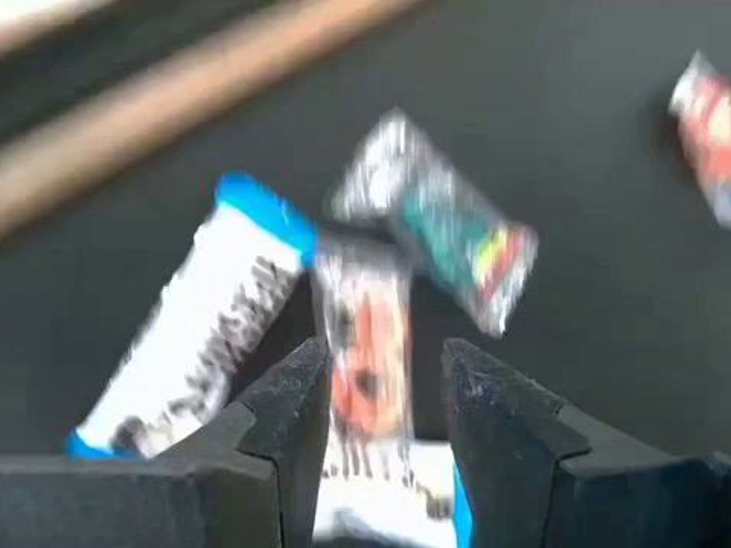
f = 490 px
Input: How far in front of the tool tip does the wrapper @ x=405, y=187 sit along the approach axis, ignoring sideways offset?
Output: 0.068 meters forward.
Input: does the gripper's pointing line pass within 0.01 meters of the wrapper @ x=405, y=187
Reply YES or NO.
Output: NO
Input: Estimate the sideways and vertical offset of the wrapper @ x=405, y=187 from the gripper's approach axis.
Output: 0.010 meters right, 0.027 meters up.
